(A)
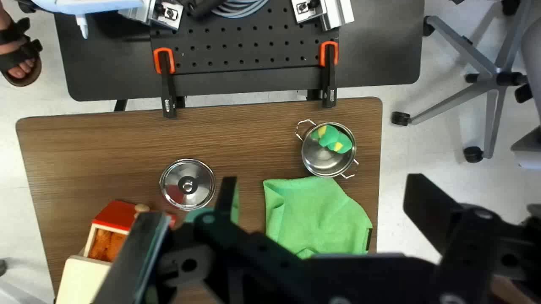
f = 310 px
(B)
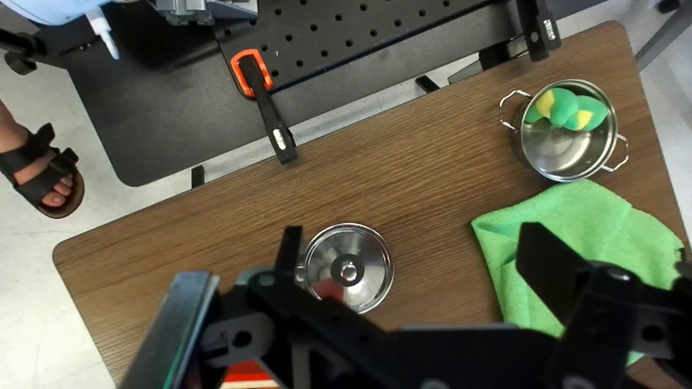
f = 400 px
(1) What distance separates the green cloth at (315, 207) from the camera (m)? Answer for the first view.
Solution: ~0.566 meters
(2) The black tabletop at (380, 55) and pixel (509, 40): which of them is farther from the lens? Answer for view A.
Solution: pixel (509, 40)
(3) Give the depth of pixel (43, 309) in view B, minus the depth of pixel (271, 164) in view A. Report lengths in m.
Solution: 0.532 meters
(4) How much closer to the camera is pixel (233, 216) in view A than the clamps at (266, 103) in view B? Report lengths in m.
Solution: 0.212 meters
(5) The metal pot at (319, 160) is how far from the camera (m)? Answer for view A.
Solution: ~0.538 meters
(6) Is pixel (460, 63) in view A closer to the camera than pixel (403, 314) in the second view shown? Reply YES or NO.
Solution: NO
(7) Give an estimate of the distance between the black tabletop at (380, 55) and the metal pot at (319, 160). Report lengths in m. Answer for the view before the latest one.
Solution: ~0.205 meters
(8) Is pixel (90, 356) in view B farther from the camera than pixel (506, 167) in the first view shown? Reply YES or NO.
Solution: NO
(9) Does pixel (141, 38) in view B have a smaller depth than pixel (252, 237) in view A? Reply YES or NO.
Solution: NO
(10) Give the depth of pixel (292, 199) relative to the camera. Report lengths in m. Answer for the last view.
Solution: ~0.395 meters
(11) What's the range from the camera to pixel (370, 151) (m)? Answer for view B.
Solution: ~0.392 meters
